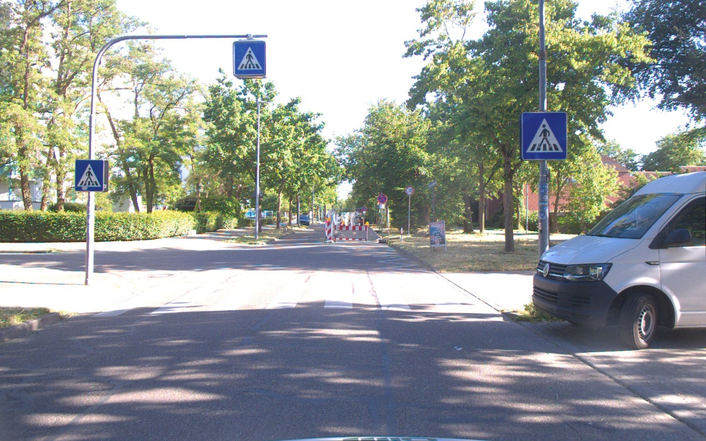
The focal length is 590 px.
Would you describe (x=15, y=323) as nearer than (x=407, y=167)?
Yes

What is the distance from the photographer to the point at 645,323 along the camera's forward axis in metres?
7.03

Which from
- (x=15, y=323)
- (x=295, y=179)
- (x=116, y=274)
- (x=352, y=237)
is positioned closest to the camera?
(x=15, y=323)

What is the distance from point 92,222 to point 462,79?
76.7ft

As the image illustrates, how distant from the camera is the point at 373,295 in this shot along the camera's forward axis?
11.7 m

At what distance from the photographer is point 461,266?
1759cm

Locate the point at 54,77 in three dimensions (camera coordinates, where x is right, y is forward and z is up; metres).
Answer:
(-19.07, 37.16, 8.30)

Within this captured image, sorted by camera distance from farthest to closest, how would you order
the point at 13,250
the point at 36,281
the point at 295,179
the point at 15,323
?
the point at 295,179 > the point at 13,250 > the point at 36,281 > the point at 15,323

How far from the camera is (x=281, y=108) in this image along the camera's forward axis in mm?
47961

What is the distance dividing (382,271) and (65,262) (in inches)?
439

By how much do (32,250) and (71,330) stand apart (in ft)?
70.2

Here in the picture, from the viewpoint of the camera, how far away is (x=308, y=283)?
1330 cm

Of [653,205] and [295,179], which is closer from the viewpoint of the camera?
[653,205]

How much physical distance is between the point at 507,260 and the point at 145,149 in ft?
109

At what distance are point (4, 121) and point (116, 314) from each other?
30.4m

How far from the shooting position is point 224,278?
15212mm

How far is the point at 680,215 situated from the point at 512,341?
342 centimetres

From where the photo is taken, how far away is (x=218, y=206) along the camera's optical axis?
5873 centimetres

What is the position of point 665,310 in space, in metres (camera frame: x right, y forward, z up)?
(3.81, 7.38, -1.11)

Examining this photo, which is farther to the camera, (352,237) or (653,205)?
(352,237)

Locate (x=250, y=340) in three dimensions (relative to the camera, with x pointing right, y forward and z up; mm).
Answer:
(-1315, 7199, -1432)

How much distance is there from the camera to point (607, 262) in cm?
707

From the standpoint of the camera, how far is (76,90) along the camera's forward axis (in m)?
46.4
